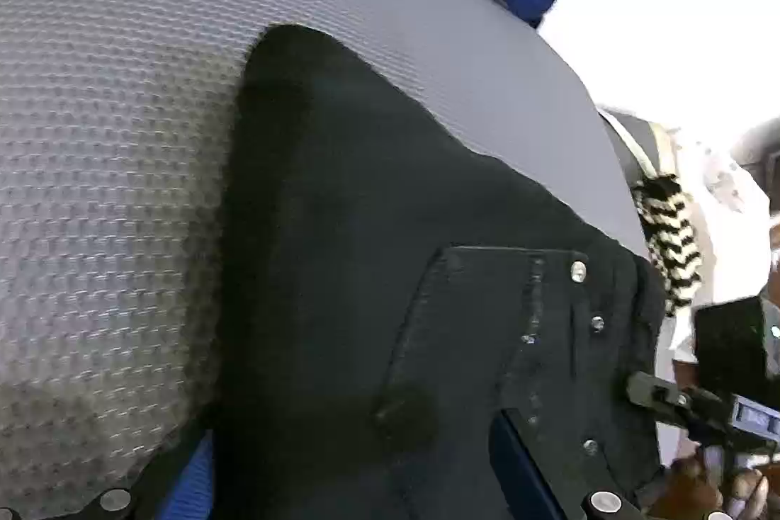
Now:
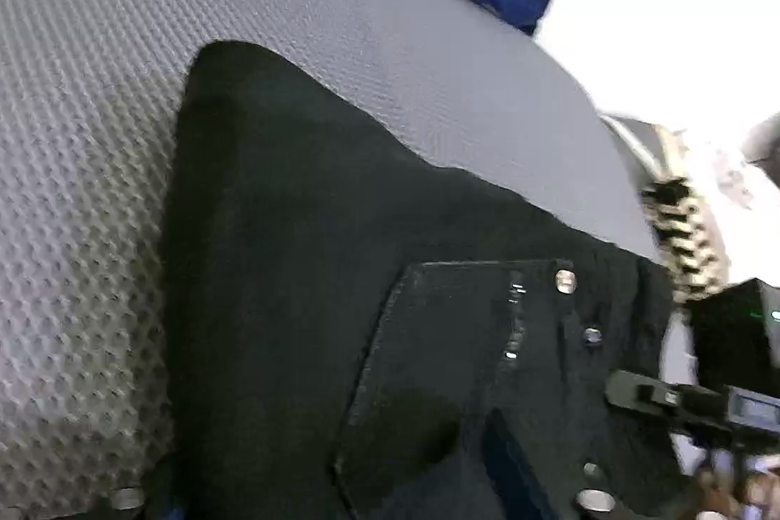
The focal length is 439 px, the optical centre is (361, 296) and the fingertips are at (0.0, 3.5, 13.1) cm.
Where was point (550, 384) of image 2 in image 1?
[561, 368]
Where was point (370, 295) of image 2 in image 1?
[409, 274]
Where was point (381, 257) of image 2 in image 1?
[421, 238]
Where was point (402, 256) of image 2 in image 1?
[439, 238]
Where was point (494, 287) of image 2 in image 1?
[519, 273]
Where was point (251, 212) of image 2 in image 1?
[311, 194]
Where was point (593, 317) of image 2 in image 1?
[599, 307]
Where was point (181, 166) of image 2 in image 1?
[238, 143]
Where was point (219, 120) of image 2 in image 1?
[286, 102]
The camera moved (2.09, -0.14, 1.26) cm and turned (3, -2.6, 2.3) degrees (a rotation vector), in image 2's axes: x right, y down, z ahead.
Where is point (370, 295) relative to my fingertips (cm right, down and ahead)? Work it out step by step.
In image 1: (409, 274)
Lens distortion: small
With the camera's turn undone = (409, 274) rotated by (-3, 2.6, -2.3) degrees = (429, 295)
Disparity in x = 429 - 370 = 59 px
Pixels from centre = 429 - 361 = 68 px
Depth = (focal length * move right - pixels from centre * move ahead) / disparity = (439 * 2.09 - 68 * 1.26) / 59 = (917.51 - 85.68) / 59 = 831.83 / 59 = 14.1 cm
Right of the camera = (x - centre x) * depth / focal length = (370 - 361) * 14.1 / 439 = 0.3 cm
Down from the camera = (y - centre y) * depth / focal length = (295 - 296) * 14.1 / 439 = 0.0 cm
Offset = (right, down, depth) - fingertips = (0.3, 0.0, 14.1) - (0.0, 3.5, 13.1) = (0.3, -3.5, 1.0) cm
Is that point where the fingertips would close? no
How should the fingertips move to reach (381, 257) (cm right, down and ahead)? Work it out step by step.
In image 1: (421, 238)
Lens distortion: small
With the camera's turn undone = (421, 238) rotated by (-3, 2.6, -2.3) degrees = (439, 258)
Disparity in x = 439 - 381 = 58 px
Pixels from centre = 439 - 361 = 78 px
Depth = (focal length * move right - pixels from centre * move ahead) / disparity = (439 * 2.09 - 78 * 1.26) / 58 = (917.51 - 98.28) / 58 = 819.23 / 58 = 14.1 cm
Right of the camera = (x - centre x) * depth / focal length = (381 - 361) * 14.1 / 439 = 0.6 cm
Down from the camera = (y - centre y) * depth / focal length = (257 - 296) * 14.1 / 439 = -1.3 cm
Offset = (right, down, depth) - fingertips = (0.6, -1.3, 14.1) - (0.0, 3.5, 13.1) = (0.6, -4.8, 1.0) cm
Is that point where the fingertips would close? no
